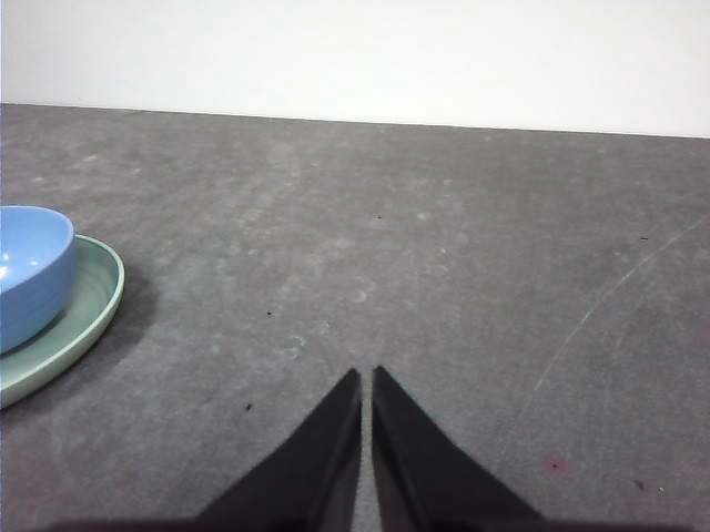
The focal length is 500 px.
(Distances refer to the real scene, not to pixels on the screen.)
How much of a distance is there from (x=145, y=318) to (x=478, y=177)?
0.37m

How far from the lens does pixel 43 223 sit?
34.4 centimetres

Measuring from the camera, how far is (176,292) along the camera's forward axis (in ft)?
1.21

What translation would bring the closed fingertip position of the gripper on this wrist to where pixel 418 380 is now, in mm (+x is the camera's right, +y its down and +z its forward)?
(31, 38, 167)

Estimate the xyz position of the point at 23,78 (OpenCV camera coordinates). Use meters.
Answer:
(-0.547, -0.300, 0.804)

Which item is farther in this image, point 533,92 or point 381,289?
point 533,92

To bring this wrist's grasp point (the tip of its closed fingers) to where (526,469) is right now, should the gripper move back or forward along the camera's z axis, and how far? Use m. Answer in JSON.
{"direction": "forward", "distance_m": 0.118}

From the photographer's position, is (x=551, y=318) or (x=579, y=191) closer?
(x=551, y=318)

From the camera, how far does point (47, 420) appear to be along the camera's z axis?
266 mm

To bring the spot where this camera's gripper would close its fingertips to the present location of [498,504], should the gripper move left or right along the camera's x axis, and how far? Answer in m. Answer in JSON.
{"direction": "right", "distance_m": 0.017}

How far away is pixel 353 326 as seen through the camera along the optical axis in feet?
1.09

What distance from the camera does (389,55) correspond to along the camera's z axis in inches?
26.65

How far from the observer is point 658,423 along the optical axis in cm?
26.3

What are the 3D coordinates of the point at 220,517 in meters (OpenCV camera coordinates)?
(-0.019, 0.034, 0.067)

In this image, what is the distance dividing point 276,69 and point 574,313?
0.56 m

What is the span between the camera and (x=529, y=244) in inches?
16.68

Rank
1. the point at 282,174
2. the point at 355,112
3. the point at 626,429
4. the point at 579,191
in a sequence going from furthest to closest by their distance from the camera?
the point at 355,112 > the point at 282,174 > the point at 579,191 > the point at 626,429

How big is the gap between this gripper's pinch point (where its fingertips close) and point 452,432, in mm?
154

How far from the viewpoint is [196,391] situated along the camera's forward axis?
11.14 inches

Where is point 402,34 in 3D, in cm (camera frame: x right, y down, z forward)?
(5.0, -30.2, 65.9)

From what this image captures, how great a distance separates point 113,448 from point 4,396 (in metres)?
0.06

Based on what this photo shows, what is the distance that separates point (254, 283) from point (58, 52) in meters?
0.65

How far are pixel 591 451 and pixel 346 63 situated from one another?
0.59 m

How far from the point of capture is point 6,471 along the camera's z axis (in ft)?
0.79

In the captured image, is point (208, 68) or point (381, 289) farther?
point (208, 68)

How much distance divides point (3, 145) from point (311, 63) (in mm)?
417

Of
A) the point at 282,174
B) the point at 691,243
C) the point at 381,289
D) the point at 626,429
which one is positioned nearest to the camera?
the point at 626,429
